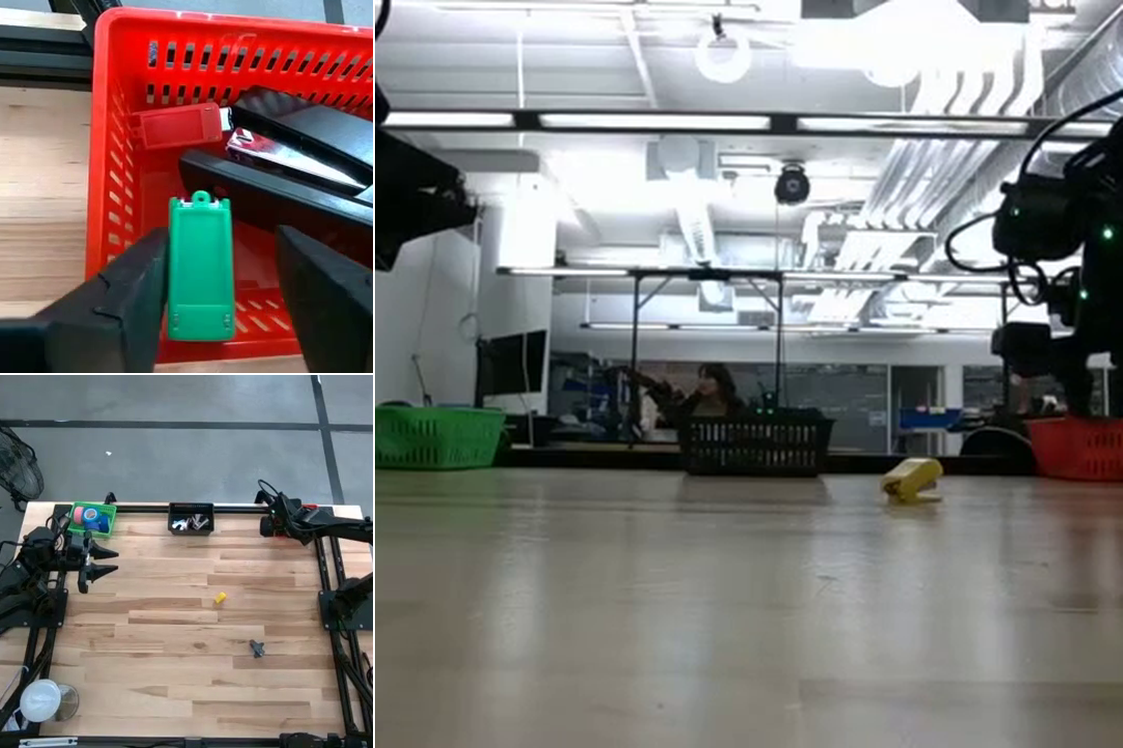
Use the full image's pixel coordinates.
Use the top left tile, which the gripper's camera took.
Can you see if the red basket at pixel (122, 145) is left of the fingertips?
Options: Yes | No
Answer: Yes
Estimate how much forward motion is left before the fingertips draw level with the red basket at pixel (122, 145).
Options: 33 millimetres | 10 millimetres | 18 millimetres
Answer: 33 millimetres
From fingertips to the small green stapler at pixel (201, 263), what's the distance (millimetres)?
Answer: 17 millimetres
